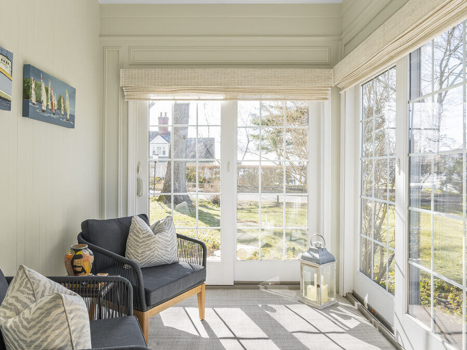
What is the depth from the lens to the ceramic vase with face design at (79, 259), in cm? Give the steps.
Opposite edges: (79, 244), (79, 275)
Actual size parallel to the image plane ≈ 19.8 cm
Size in the image = 275 - 244 = 31 px
Focal length ≈ 350 px
Depth = focal length · actual size / size in the image = 350 · 19.8 / 31 = 223.5 cm
